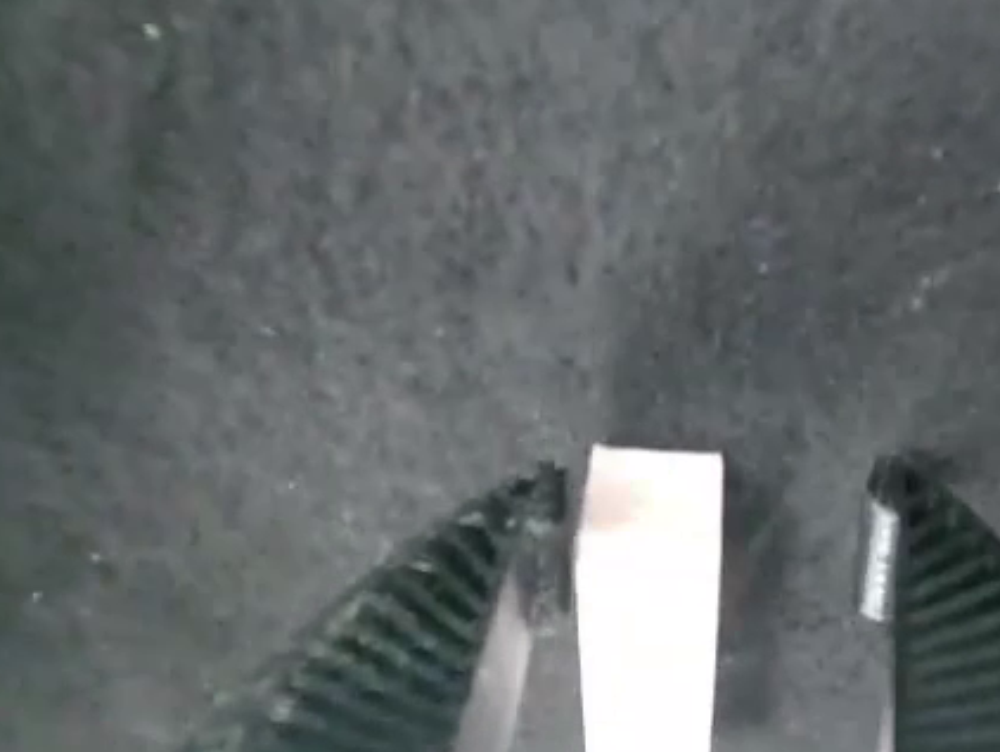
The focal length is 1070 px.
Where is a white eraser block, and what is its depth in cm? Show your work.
Location: (650, 636)
Edge pixels: (579, 639), (716, 642)
Apparent span = √((716 − 579)² + (642 − 639)²) = 137 px
True span ≈ 1.6 cm
Distance = focal length × true span ÷ apparent span = 1070 × 1.6 ÷ 137 = 12.5 cm
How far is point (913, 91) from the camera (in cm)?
9.9
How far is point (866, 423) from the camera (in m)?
0.122
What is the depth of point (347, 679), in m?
0.095
